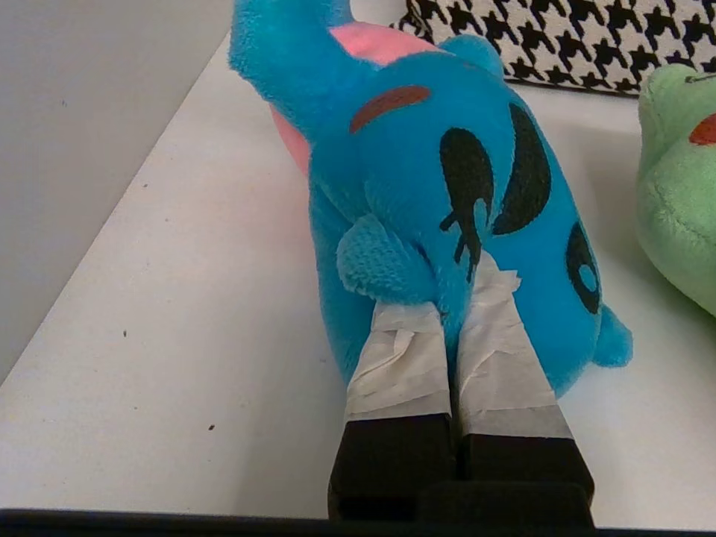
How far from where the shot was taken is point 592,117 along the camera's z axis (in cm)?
31.3

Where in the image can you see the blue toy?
(437,186)

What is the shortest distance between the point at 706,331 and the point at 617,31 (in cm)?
20.2

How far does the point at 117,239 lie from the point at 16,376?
0.254ft

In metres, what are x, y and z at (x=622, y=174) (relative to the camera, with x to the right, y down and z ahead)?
(0.154, -0.054, 0.269)

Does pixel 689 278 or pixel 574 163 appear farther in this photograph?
pixel 574 163

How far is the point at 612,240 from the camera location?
23.4 cm

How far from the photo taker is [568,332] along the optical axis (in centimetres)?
14.3

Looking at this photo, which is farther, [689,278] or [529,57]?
[529,57]

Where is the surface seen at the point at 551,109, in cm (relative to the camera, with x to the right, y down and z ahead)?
(13.3, -10.9, 32.2)

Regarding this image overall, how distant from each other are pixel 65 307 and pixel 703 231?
26.3 centimetres

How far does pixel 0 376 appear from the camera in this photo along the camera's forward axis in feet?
0.645

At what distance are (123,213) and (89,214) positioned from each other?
20mm

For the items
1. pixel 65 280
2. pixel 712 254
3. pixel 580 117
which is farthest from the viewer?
pixel 580 117

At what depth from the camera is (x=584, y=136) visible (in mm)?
297

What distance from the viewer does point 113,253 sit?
24.3 cm

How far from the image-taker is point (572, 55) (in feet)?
1.023

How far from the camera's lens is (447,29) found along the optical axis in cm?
33.7
